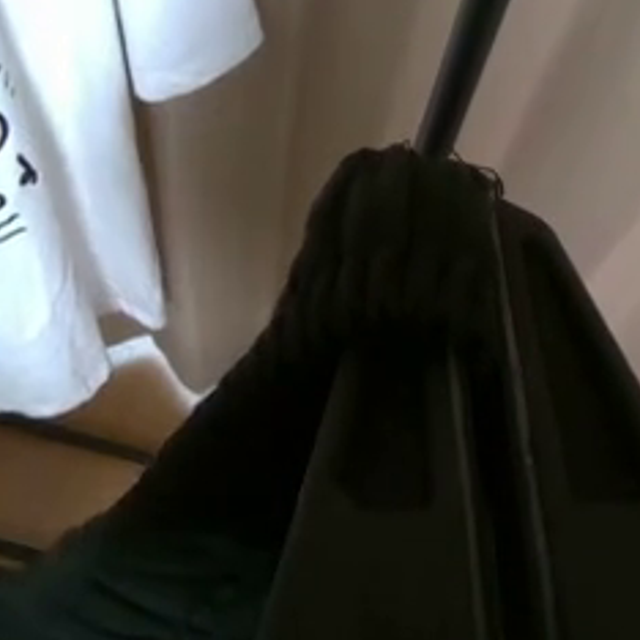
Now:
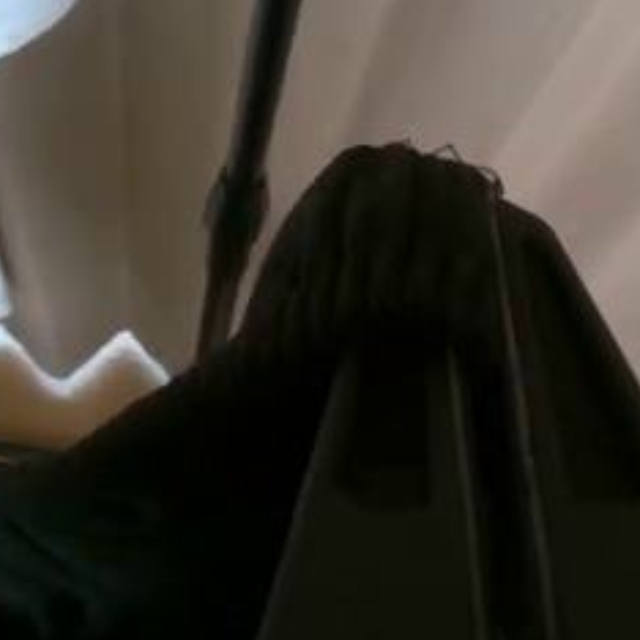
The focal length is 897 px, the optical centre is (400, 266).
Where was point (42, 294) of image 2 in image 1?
[193, 311]
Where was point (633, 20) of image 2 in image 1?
out of view
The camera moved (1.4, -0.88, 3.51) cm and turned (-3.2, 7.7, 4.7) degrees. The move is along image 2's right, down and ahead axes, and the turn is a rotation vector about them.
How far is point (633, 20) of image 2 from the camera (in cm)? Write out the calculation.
Match in image 1: out of view, so can't triangulate
Depth ≈ 62.6 cm
